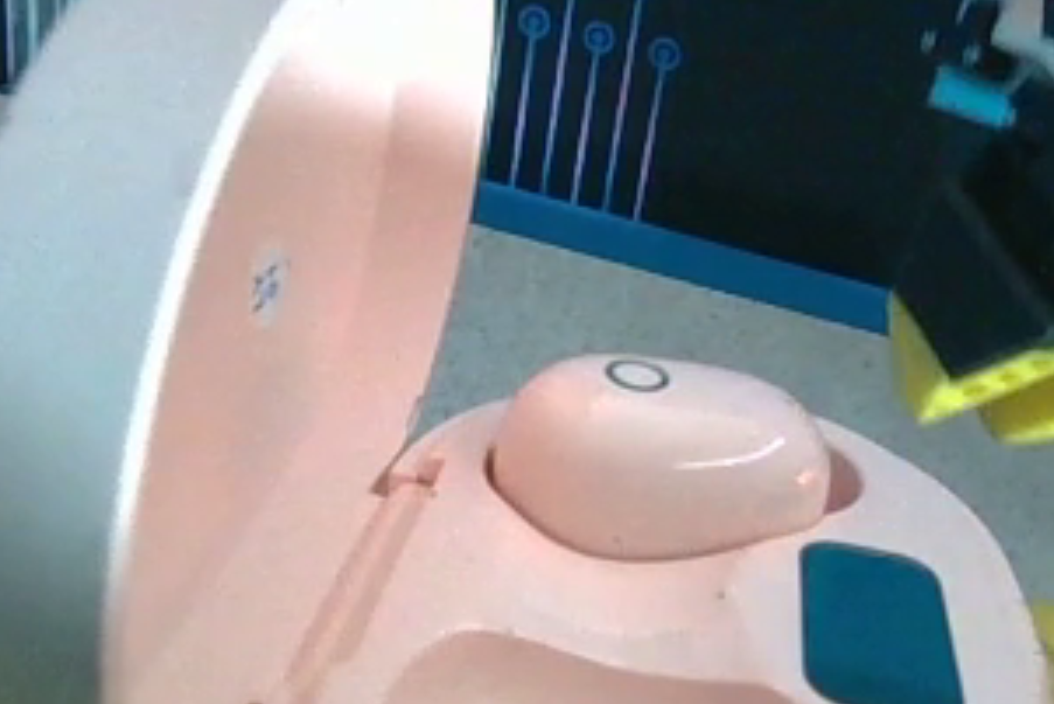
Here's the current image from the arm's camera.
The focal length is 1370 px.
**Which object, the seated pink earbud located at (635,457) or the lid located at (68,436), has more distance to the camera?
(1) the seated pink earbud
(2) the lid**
1

